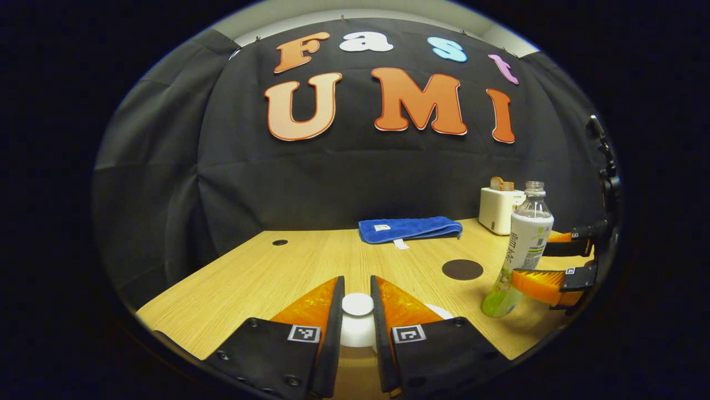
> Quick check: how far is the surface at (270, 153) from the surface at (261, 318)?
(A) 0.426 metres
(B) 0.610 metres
B
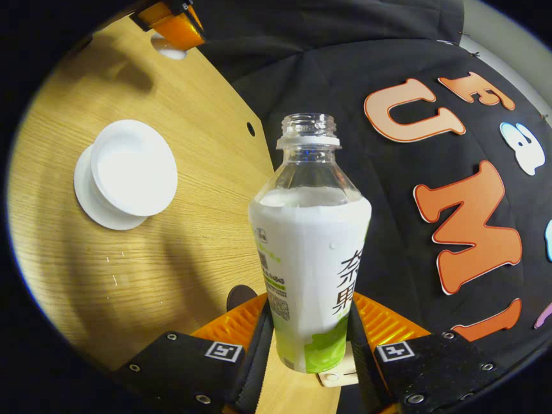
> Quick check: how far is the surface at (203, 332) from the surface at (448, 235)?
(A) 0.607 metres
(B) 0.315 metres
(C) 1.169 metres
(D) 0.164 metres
A
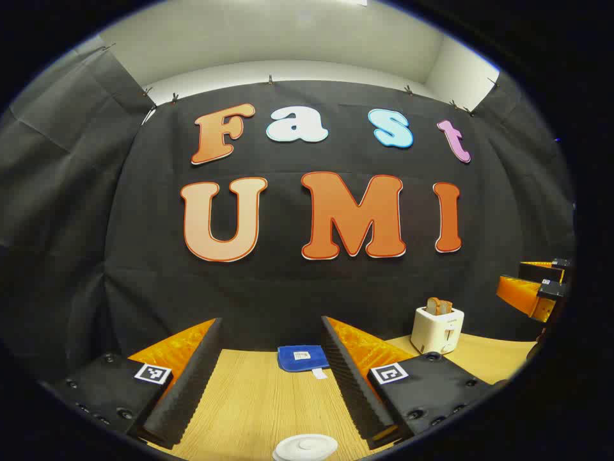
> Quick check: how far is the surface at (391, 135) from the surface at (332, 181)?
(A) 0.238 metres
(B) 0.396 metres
B
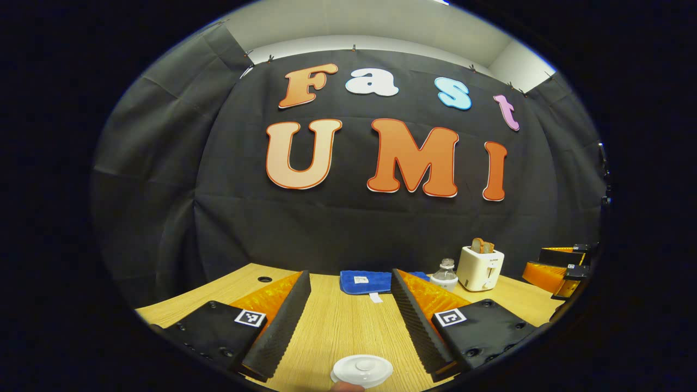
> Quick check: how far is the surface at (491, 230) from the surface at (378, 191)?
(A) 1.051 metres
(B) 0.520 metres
B
